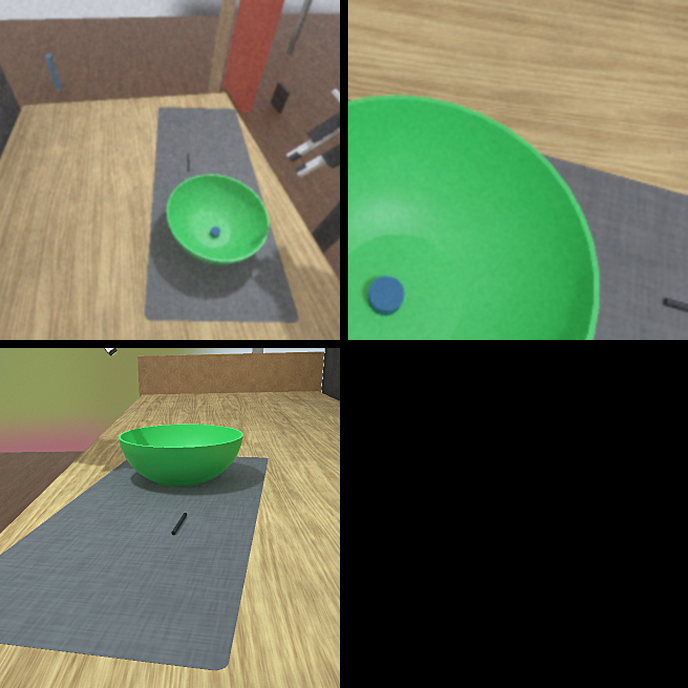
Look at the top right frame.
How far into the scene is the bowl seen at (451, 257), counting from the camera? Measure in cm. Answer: The camera is 36.1 cm from the bowl seen at (451, 257).
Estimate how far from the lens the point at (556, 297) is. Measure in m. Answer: It's about 0.329 m away.
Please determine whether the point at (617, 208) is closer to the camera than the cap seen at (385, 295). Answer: No.
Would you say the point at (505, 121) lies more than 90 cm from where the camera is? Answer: No.
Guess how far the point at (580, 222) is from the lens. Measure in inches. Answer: Depth: 12.7 in.
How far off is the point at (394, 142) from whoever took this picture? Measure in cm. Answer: It's 34.7 cm away.
